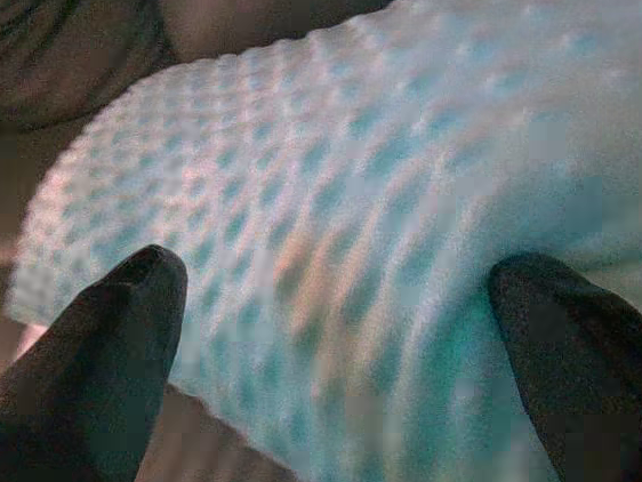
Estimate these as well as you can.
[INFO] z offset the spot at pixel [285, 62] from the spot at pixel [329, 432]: 8.0 cm
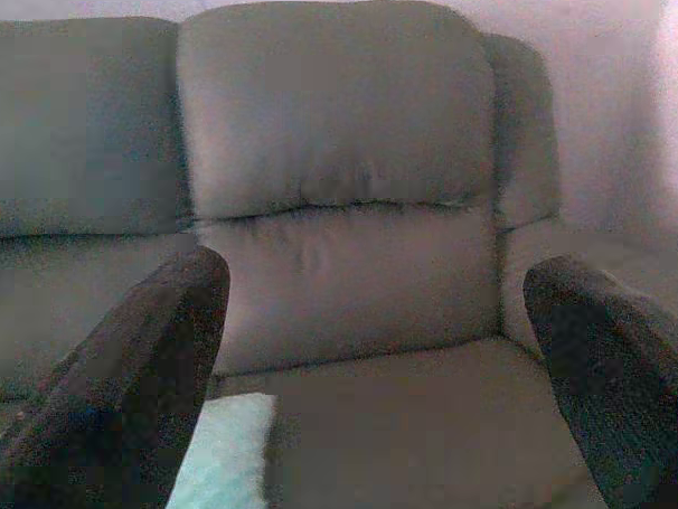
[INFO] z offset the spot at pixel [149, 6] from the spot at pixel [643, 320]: 81.0 cm
